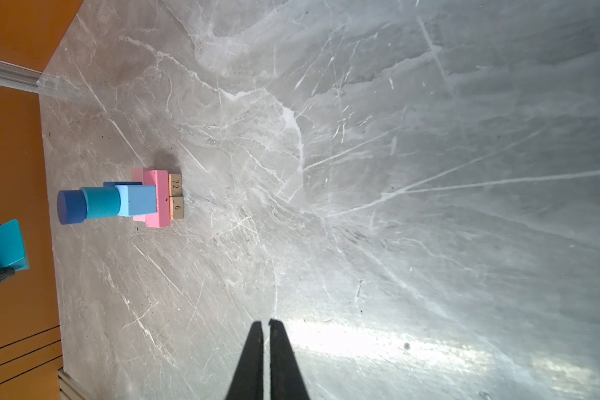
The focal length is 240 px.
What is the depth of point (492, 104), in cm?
12.8
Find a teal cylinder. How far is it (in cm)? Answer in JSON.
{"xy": [101, 197], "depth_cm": 24.0}
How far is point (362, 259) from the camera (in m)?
0.17
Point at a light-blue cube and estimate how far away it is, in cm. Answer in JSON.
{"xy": [138, 196], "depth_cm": 25.3}
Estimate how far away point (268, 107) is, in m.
0.21
